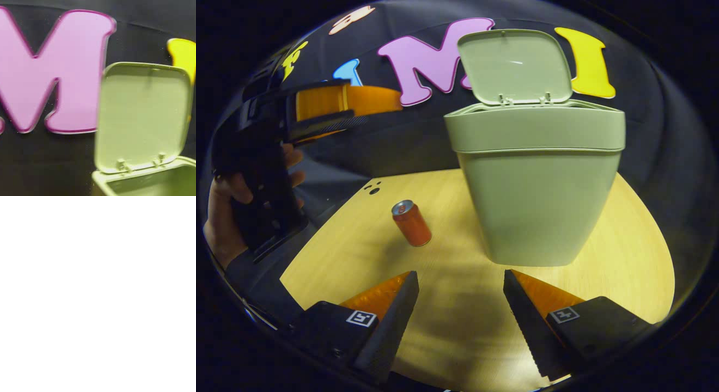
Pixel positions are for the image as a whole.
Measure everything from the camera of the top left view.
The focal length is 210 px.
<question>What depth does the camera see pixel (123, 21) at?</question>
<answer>approx. 45.4 cm</answer>
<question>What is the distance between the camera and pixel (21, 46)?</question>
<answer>approx. 37.4 cm</answer>
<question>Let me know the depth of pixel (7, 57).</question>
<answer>approx. 36.5 cm</answer>
